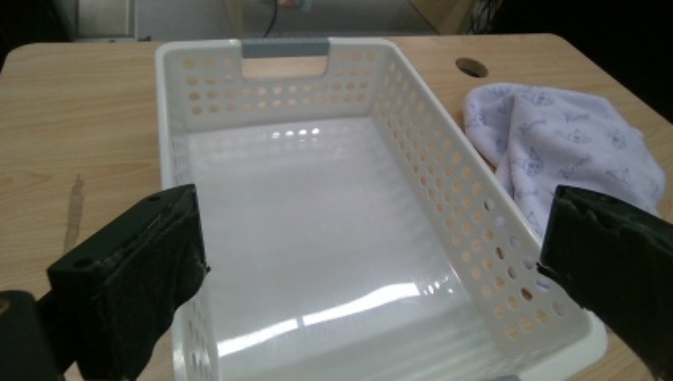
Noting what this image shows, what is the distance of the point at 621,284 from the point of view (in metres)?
0.068

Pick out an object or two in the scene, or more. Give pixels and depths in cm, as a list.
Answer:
- basket (167, 119): 22.1 cm
- cloth (554, 143): 31.7 cm

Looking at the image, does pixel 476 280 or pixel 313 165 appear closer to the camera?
pixel 476 280

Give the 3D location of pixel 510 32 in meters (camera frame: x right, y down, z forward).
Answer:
(0.730, -0.666, 1.438)

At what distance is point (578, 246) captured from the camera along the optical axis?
0.251 feet

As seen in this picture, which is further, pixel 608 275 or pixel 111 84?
pixel 111 84

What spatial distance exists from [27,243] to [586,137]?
0.465 meters

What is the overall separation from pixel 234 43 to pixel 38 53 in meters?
0.237

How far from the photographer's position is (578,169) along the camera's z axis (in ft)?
0.979

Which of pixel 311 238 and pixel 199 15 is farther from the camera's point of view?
pixel 199 15

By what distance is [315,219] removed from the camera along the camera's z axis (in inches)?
11.37

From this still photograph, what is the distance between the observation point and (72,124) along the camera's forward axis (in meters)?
0.308

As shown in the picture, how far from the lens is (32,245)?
23.8 cm

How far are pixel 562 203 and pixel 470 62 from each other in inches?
19.20

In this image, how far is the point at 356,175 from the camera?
1.070ft

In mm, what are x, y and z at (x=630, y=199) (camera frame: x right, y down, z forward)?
(238, 7, 276)

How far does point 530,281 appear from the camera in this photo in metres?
0.217

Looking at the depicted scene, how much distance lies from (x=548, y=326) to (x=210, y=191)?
262mm
